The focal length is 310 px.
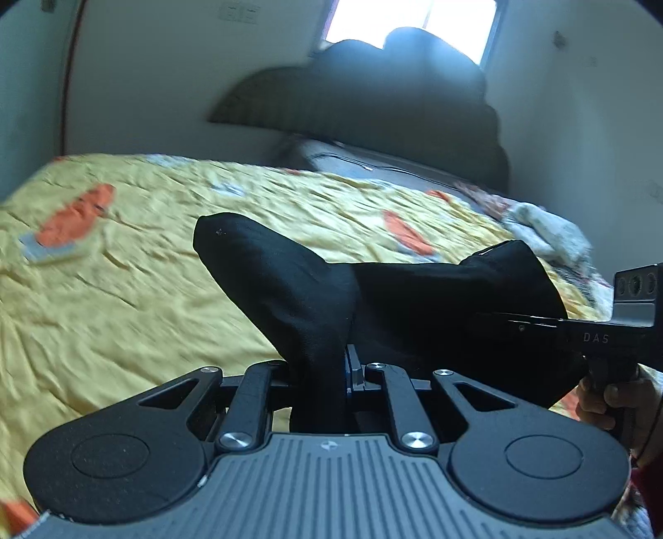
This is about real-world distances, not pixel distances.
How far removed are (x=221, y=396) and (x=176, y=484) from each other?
0.147 ft

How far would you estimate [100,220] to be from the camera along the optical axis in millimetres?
337

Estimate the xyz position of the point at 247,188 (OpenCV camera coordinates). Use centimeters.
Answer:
(-15.9, -17.3, 57.2)

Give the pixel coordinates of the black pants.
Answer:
(290, 290)

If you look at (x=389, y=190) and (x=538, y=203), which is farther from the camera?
(x=538, y=203)

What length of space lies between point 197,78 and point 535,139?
223.5 cm

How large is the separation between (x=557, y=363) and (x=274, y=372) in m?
0.239

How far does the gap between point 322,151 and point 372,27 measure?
76.5cm

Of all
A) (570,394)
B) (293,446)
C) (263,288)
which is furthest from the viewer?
(570,394)

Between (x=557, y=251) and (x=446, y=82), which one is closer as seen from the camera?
(x=557, y=251)

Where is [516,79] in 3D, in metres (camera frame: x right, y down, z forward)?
(1.325, -1.395, 1.544)

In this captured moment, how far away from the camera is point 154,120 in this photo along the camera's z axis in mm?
1083

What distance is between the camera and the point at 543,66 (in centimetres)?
150.3

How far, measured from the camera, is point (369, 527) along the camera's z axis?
3.8 centimetres

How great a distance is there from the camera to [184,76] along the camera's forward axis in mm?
1022

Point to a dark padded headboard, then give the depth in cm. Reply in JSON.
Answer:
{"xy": [373, 103], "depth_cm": 133.0}

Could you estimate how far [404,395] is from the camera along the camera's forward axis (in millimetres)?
80

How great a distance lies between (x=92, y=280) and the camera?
0.259 metres

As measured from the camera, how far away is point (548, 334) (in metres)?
0.198

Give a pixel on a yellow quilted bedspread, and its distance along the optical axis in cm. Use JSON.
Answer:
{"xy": [124, 290], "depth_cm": 26.8}
